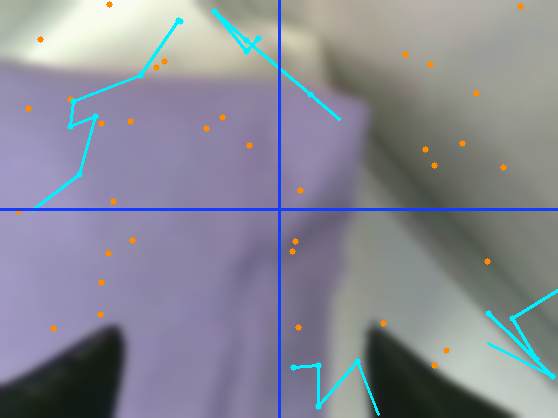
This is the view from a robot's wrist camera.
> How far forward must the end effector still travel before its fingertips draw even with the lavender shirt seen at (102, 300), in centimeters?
7
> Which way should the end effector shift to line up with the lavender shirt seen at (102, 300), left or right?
left
